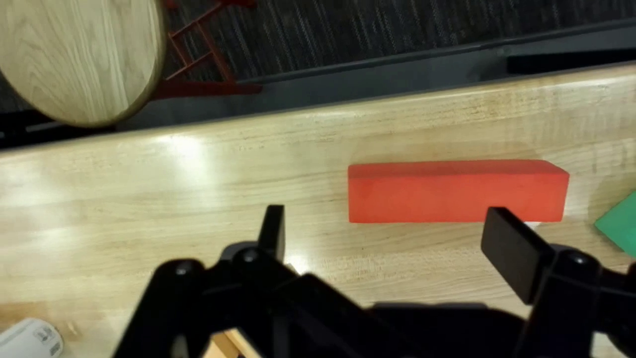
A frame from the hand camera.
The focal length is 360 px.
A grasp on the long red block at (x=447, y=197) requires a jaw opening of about 0.048 m.
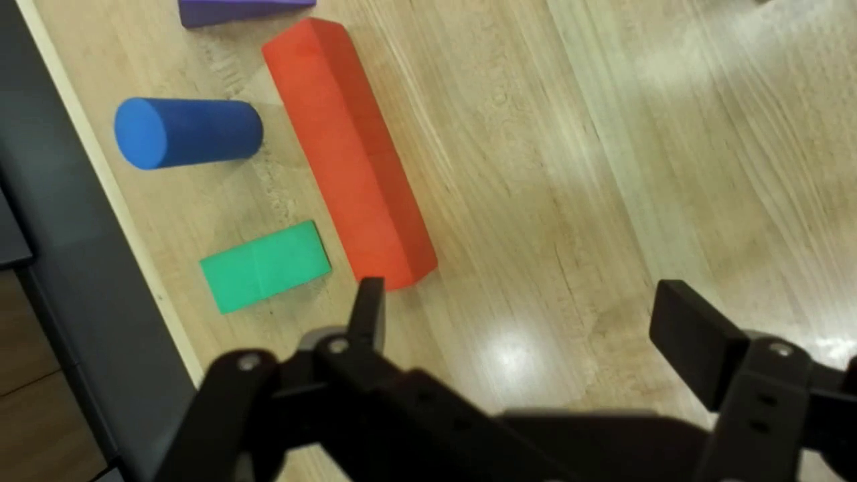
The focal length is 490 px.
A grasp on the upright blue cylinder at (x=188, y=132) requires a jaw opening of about 0.037 m.
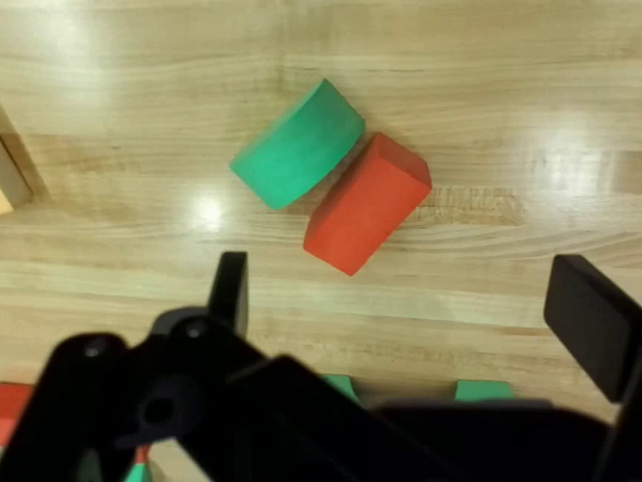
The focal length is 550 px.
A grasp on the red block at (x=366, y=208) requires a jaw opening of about 0.044 m.
